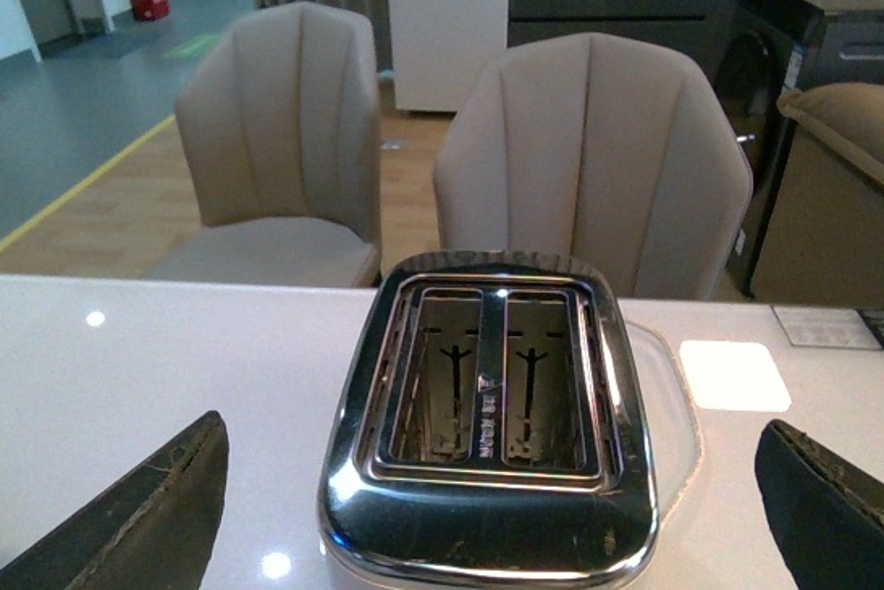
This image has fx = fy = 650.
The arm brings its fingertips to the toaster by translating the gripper 0.6 inches to the right, 5.5 inches down and 5.3 inches forward.
